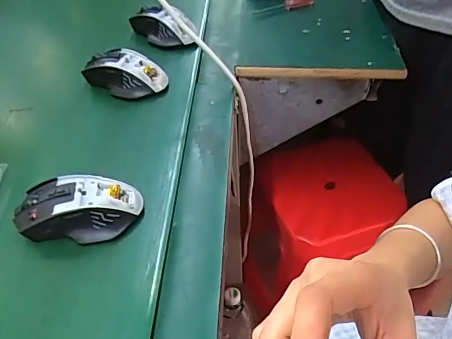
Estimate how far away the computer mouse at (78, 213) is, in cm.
39.9
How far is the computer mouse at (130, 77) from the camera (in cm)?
55.2
